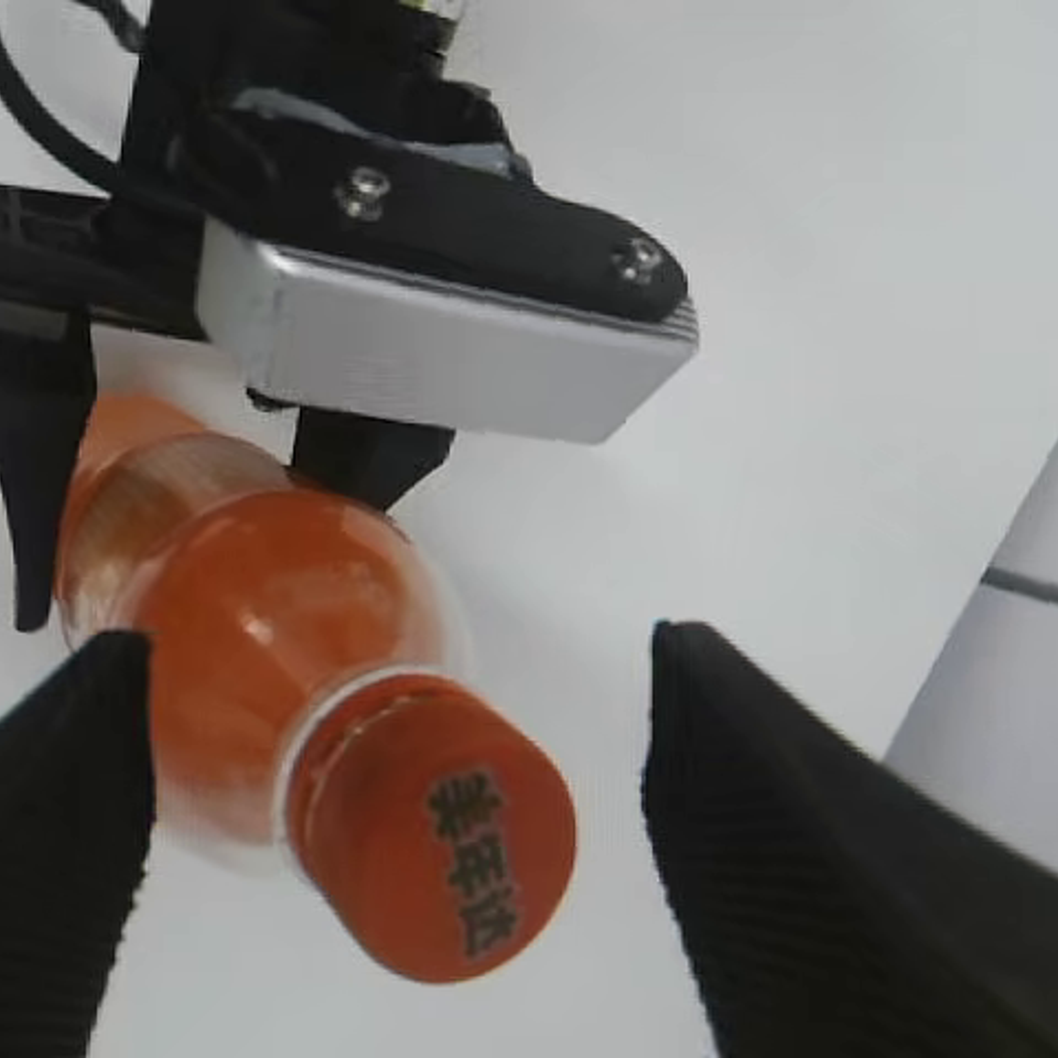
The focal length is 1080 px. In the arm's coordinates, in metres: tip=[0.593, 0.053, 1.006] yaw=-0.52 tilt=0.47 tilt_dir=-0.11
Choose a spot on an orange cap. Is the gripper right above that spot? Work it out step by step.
Orange cap: at (430, 821)
Going straight down, the gripper lands at: (408, 715)
Gap right in the image ≈ -0.003 m
Gap up in the image ≈ -0.006 m
Image right, in the arm's axes = (cos(yaw), sin(yaw)) = (cos(-0.52), sin(-0.52)) = (0.868, -0.497)
Image up, in the arm's axes = (-sin(yaw), cos(yaw)) = (0.497, 0.868)
Move = gap right · image right + gap up · image up = -0.003 · (0.868, -0.497) + (-0.006) · (0.497, 0.868) = (-0.006, -0.004) m
New position = tip + move = (0.593, 0.053) + (-0.006, -0.004) = (0.587, 0.049) m
Distance to move = √((-0.006)² + (-0.004)²) = 0.007 m
Lined up (within 0.02 m)? 0.007 < 0.02, so yes
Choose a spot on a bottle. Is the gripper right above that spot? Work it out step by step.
Bottle: at (314, 732)
Going straight down, the gripper lands at: (408, 715)
Gap right in the image ≈ -0.008 m
Gap up in the image ≈ -0.004 m
Image right, in the arm's axes = (cos(yaw), sin(yaw)) = (cos(-0.52), sin(-0.52)) = (0.868, -0.497)
Image up, in the arm's axes = (-sin(yaw), cos(yaw)) = (0.497, 0.868)
Move = gap right · image right + gap up · image up = -0.008 · (0.868, -0.497) + (-0.004) · (0.497, 0.868) = (-0.009, 0.001) m
New position = tip + move = (0.593, 0.053) + (-0.009, 0.001) = (0.584, 0.054) m
Distance to move = √((-0.009)² + 0.001²) = 0.009 m
Lined up (within 0.02 m)? 0.009 < 0.02, so yes
